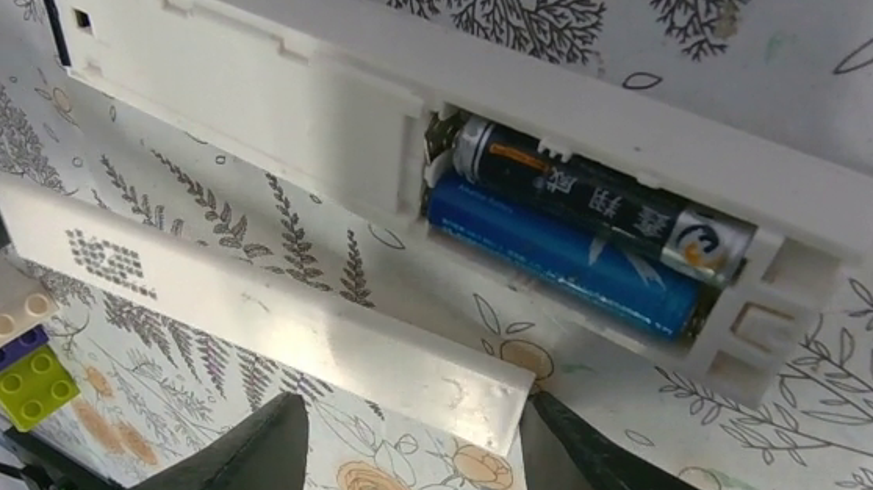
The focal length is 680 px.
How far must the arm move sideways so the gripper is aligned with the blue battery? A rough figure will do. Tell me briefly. Close to 22 mm right.
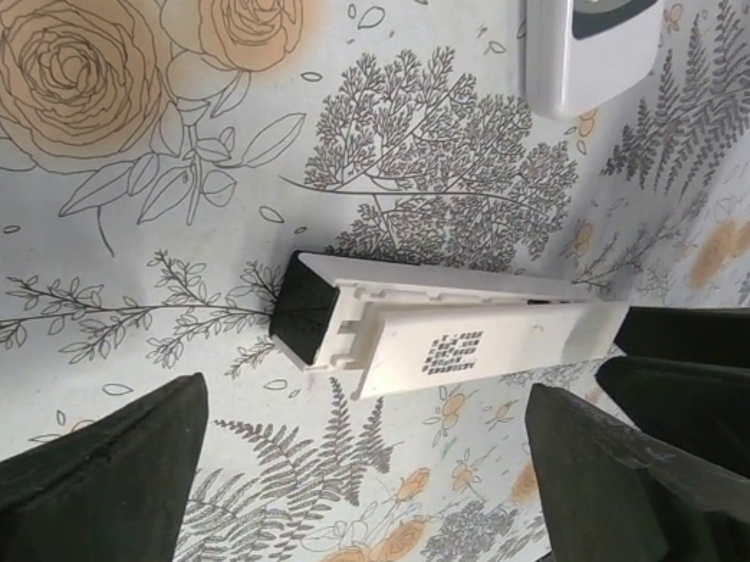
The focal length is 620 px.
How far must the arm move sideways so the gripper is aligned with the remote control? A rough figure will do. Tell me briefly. Close to 66 mm right.
